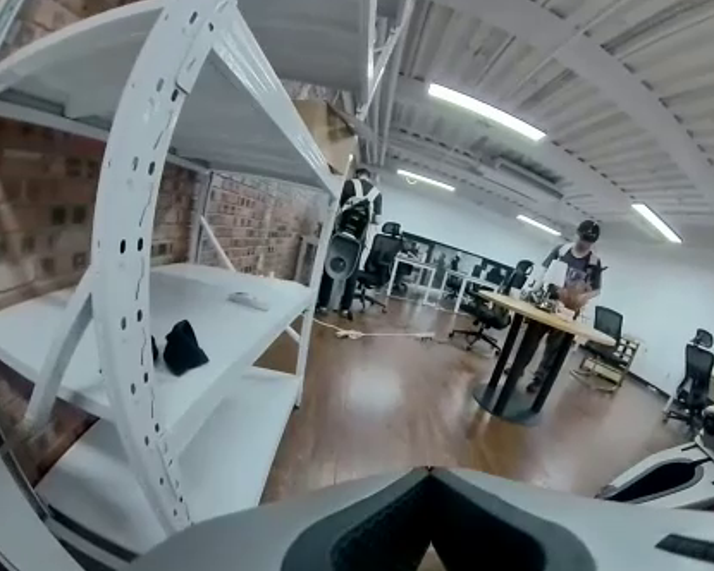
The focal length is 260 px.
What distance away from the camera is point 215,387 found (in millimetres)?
376

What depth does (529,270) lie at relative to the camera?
233.3 cm

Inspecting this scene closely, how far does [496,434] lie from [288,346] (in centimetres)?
151.1

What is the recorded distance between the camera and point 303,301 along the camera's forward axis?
923 millimetres

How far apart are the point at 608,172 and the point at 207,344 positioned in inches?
179.51

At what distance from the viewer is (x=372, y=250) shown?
3.57 metres

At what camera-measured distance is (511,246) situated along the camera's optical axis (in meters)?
4.26

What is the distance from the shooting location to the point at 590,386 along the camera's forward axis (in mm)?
2108

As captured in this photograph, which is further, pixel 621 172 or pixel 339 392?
pixel 621 172

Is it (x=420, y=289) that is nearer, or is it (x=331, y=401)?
(x=331, y=401)

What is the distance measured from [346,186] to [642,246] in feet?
16.51

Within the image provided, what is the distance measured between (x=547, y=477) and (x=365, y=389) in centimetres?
114.9

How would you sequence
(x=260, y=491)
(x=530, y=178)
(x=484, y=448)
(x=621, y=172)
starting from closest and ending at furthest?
(x=260, y=491) → (x=484, y=448) → (x=621, y=172) → (x=530, y=178)

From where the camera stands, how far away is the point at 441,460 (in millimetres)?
971

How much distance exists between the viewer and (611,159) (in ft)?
7.29

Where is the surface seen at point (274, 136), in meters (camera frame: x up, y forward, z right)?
(0.257, 0.447, -0.151)

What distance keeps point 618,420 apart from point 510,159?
394.4 centimetres

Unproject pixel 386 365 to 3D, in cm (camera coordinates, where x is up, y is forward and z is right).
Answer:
(-59.6, 189.0, 20.3)

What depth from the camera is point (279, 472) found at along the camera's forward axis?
828 mm

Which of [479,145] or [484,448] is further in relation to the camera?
[479,145]

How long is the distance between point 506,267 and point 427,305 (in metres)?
1.65

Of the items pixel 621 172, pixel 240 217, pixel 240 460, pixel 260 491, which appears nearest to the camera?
pixel 260 491

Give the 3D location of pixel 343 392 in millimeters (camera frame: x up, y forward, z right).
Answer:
(-607, 1434, -98)
